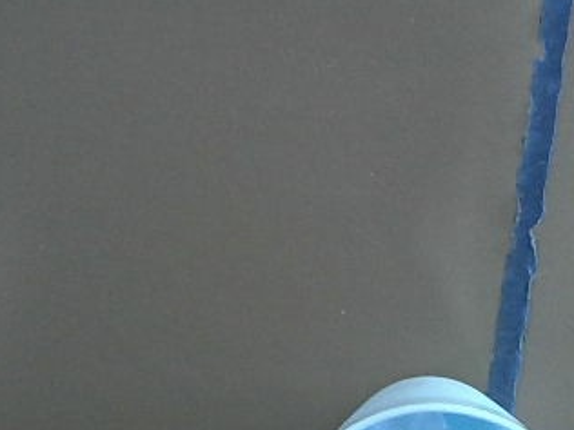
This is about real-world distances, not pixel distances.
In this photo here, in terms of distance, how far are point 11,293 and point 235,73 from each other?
0.106 m

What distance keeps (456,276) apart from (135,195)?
0.110 meters

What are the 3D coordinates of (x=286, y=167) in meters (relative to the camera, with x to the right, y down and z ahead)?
(0.000, -0.016, 0.278)

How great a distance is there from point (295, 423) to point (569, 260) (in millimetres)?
104

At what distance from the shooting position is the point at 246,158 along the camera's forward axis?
0.916 feet

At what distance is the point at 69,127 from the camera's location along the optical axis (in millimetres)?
288

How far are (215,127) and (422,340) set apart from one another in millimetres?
98

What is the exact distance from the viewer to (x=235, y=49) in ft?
0.915

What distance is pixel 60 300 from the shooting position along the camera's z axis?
28.9cm

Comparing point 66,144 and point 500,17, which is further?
point 66,144

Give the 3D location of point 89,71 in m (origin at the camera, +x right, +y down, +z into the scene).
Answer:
(-0.066, -0.048, 0.286)

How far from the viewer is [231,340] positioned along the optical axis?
28.1cm

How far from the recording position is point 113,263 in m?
0.287

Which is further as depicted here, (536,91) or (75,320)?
(75,320)

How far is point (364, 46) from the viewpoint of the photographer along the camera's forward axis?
27.3cm

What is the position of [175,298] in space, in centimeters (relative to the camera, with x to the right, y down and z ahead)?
(-3.7, 2.8, 28.4)

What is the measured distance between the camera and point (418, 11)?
270 millimetres

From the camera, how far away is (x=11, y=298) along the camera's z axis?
29.2cm

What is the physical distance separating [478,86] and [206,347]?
124mm

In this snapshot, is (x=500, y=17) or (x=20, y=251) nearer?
(x=500, y=17)

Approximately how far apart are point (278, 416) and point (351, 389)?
26 millimetres
